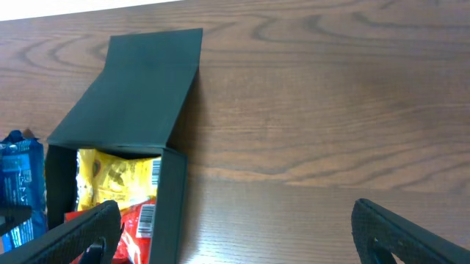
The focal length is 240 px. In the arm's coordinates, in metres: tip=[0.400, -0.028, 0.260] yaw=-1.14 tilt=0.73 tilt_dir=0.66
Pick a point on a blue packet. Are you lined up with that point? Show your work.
Blue packet: at (22, 150)
Going straight down, the gripper lands at: (271, 204)
Error right in the picture ≈ -0.258 m
Error up in the picture ≈ 0.057 m
Picture right, in the arm's axes = (cos(yaw), sin(yaw)) = (cos(-1.14), sin(-1.14)) = (0.418, -0.909)
Picture up, in the arm's axes = (-sin(yaw), cos(yaw)) = (0.909, 0.418)
Move = error right * picture right + error up * picture up = -0.258 * (0.418, -0.909) + 0.057 * (0.909, 0.418) = (-0.056, 0.258) m
Target = tip + move = (0.400, -0.028) + (-0.056, 0.258) = (0.344, 0.230) m
Length of the move = sqrt((-0.056)^2 + 0.258^2) = 0.264 m
Lined up (within 0.02 m)? 0.264 >= 0.02, so no
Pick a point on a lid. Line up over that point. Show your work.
Lid: at (123, 116)
Going straight down, the gripper lands at: (271, 204)
Error right in the picture ≈ -0.219 m
Error up in the picture ≈ 0.130 m
Picture right, in the arm's axes = (cos(yaw), sin(yaw)) = (cos(-1.14), sin(-1.14)) = (0.418, -0.909)
Picture up, in the arm's axes = (-sin(yaw), cos(yaw)) = (0.909, 0.418)
Move = error right * picture right + error up * picture up = -0.219 * (0.418, -0.909) + 0.130 * (0.909, 0.418) = (0.027, 0.253) m
Target = tip + move = (0.400, -0.028) + (0.027, 0.253) = (0.427, 0.225) m
Length of the move = sqrt(0.027^2 + 0.253^2) = 0.254 m
Lined up already (within 0.02 m)? 0.254 >= 0.02, so no
